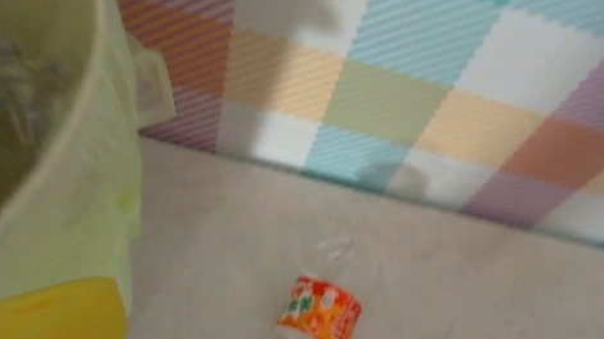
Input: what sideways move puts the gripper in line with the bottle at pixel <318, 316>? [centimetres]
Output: left: 4.0 centimetres
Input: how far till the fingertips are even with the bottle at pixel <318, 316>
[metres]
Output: about 0.203 metres
